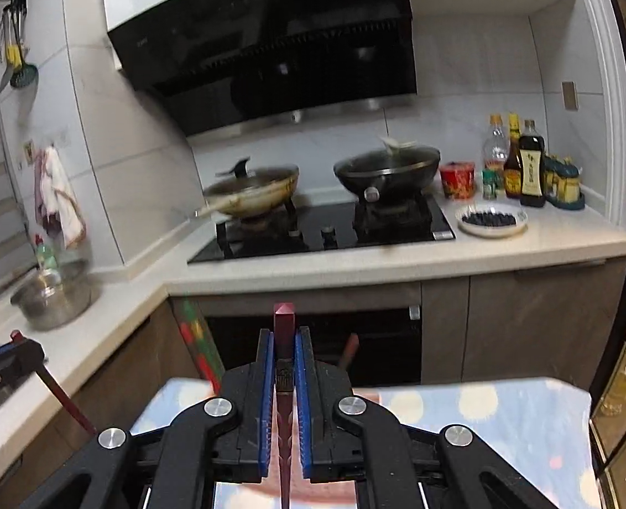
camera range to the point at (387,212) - 100.0 centimeters
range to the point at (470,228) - 80.1 centimeters
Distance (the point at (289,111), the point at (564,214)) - 98.5 centimeters
